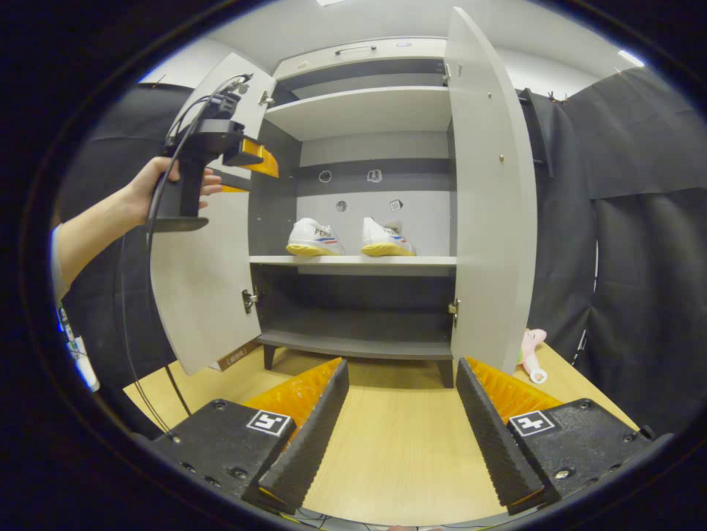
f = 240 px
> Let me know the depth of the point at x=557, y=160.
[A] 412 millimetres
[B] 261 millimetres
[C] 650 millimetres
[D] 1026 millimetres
C
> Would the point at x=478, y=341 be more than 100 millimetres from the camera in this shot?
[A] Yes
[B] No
A
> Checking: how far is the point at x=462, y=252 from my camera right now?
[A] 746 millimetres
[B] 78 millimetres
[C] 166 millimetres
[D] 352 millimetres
D
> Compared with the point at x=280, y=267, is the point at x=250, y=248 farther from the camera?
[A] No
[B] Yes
A
